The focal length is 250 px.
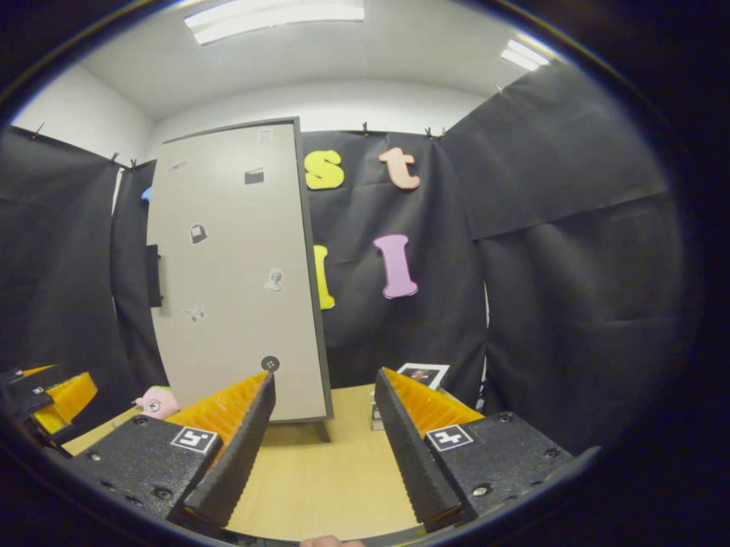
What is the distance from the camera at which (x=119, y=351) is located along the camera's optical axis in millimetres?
557

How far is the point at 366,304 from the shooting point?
1.036 meters

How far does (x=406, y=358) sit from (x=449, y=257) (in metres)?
0.565

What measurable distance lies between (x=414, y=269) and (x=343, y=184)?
56.3 cm

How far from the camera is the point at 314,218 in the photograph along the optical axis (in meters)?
1.049

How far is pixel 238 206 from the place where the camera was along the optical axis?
1.075ft

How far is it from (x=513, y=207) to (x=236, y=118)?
5.221ft

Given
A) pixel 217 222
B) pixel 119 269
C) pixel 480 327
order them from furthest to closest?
pixel 480 327 → pixel 119 269 → pixel 217 222

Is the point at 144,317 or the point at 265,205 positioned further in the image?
the point at 144,317

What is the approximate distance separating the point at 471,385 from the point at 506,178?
1149mm

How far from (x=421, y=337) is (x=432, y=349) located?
3.51 inches

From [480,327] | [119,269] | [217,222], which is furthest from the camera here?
[480,327]

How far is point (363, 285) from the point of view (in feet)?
3.429

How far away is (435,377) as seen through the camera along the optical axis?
2.298ft

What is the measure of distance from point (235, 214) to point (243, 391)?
314 mm

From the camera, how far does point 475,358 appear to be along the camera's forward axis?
1088 mm

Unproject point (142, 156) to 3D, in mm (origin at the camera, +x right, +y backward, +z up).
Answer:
(-1316, -851, 869)

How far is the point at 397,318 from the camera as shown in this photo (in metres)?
1.054

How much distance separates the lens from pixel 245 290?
1.049 ft

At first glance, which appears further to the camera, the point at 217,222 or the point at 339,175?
the point at 339,175

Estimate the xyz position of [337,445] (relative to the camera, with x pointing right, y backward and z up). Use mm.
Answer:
(-45, -476, -501)

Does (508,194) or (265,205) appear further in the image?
(508,194)

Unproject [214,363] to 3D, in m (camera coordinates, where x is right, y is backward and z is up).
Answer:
(-0.221, -0.292, -0.157)
